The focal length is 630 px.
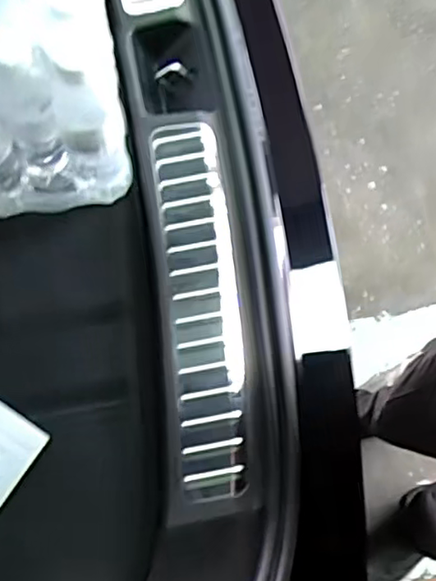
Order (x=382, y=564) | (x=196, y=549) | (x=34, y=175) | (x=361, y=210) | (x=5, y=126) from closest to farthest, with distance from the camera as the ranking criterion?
(x=196, y=549), (x=5, y=126), (x=34, y=175), (x=382, y=564), (x=361, y=210)

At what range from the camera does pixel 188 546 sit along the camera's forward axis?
53.2cm

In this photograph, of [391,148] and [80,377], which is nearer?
[80,377]

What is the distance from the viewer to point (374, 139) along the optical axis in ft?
5.379

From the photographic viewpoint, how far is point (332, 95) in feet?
5.548

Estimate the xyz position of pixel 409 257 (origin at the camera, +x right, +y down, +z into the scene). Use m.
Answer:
(0.463, -0.078, 1.535)

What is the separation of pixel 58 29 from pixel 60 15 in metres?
0.011

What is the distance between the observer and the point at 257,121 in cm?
89.4

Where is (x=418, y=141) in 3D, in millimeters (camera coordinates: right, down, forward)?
(508, -373, 1635)

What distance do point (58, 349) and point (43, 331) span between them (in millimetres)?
23

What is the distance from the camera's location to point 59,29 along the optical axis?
536 millimetres

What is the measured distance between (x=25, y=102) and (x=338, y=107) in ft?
4.099

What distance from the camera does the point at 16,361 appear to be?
613mm

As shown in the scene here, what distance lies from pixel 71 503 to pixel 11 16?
16.72 inches

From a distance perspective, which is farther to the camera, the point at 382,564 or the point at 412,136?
the point at 412,136

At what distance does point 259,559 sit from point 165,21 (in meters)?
0.585

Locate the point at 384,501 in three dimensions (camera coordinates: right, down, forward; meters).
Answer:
(0.359, 0.455, 1.314)

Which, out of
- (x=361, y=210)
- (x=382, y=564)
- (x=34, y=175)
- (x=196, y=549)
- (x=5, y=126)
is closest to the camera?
(x=196, y=549)

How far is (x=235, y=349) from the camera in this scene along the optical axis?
610 mm

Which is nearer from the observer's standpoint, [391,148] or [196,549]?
[196,549]

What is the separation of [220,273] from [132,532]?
266mm

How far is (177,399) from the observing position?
592 millimetres

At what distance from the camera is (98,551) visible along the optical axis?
22.58 inches
